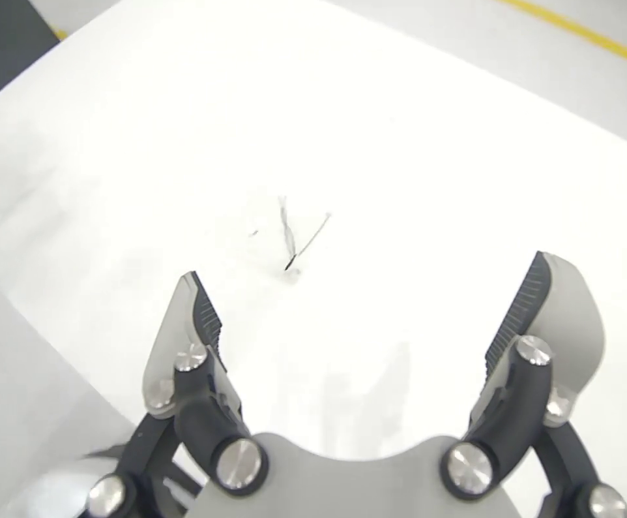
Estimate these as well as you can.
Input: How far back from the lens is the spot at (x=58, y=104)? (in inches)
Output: 17.1 in
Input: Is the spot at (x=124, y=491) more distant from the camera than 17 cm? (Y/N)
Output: N
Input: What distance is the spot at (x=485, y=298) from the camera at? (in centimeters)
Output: 30.4 cm
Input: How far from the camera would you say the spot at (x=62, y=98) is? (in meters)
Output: 0.438 m
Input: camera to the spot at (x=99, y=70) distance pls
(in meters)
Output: 0.453 m
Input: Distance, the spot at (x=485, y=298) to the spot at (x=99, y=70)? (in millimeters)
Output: 603 mm
